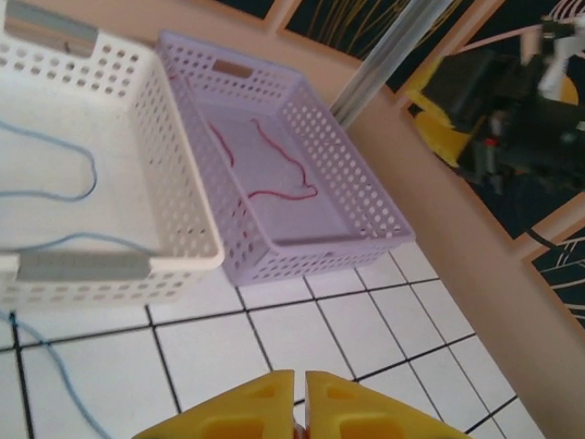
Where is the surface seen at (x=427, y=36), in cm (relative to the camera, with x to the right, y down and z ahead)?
(24.4, -33.0, 79.0)

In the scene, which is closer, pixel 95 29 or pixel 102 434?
pixel 102 434

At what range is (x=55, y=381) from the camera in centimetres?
29.2

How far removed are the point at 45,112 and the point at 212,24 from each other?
0.955 ft

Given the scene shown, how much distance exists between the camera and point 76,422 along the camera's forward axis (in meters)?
0.28

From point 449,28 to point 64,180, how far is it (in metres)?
0.67

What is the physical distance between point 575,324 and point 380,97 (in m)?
0.52

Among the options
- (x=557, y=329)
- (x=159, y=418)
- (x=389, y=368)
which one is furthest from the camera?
(x=557, y=329)

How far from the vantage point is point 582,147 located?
29.5cm

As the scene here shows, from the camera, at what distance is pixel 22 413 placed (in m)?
0.27

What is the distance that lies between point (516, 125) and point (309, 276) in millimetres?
281

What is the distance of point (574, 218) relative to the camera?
0.62m

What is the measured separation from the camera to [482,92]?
0.32 m

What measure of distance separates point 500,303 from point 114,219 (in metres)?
0.59

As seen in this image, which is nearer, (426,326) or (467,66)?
(467,66)

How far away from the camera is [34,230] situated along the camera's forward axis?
353 mm

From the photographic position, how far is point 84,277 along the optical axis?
27.4cm

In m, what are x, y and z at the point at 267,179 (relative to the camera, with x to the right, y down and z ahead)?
(-0.034, -0.055, 0.595)

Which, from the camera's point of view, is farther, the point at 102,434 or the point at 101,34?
the point at 101,34

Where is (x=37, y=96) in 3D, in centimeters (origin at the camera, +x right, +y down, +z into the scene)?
(-26.4, -12.8, 44.7)

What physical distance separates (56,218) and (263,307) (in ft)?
0.69

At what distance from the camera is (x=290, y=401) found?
0.08m

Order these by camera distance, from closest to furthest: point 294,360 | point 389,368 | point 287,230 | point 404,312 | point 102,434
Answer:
point 102,434 → point 294,360 → point 389,368 → point 287,230 → point 404,312
